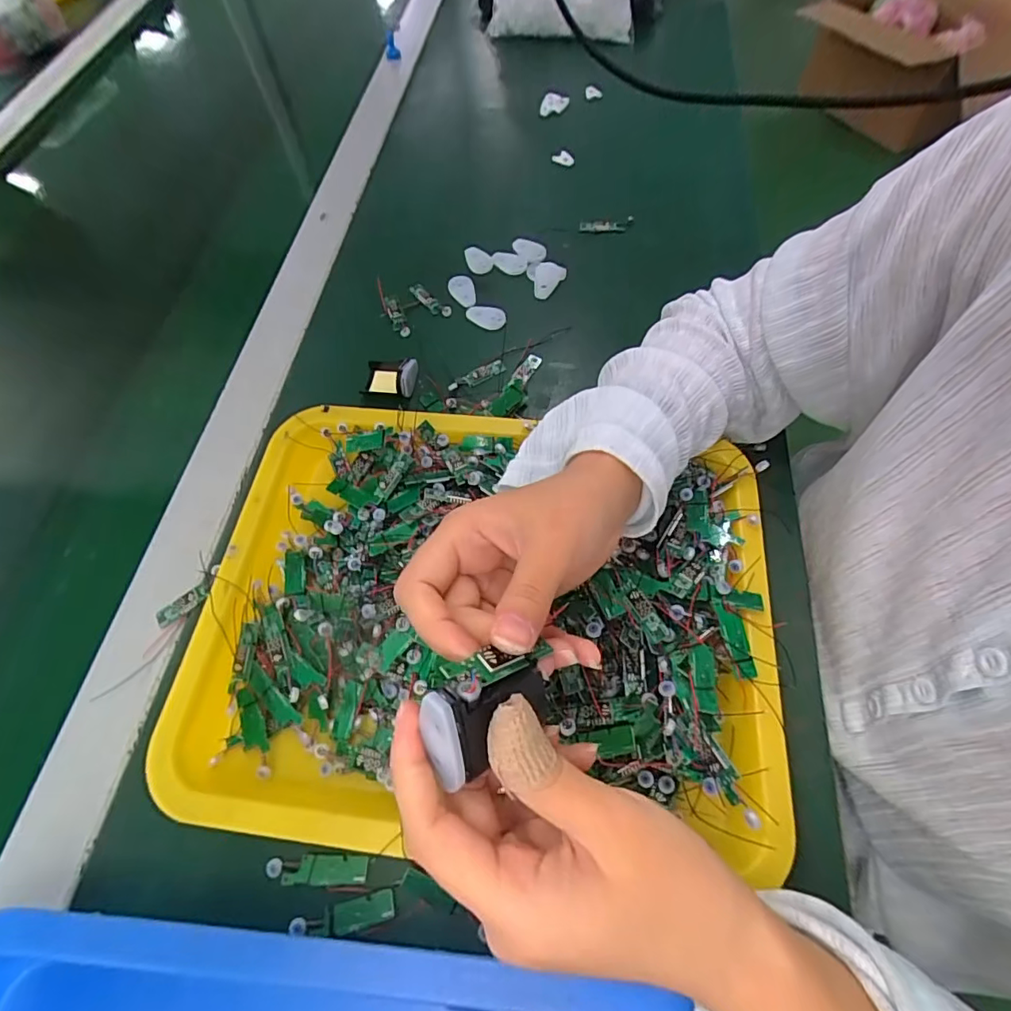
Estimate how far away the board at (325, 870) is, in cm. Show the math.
Endpoints: (282, 872), (368, 872)
Actual size ≈ 4.5 cm
Apparent size = 368 - 282 = 86 px
Focal length ≈ 510 px
Depth = focal length * actual size / apparent size = 510 * 4.5 / 86 = 26.7 cm
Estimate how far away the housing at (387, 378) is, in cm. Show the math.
Endpoints: (367, 378), (417, 378)
Actual size ≈ 4.0 cm
Apparent size = 417 - 367 = 50 px
Depth = focal length * actual size / apparent size = 510 * 4.0 / 50 = 40.8 cm
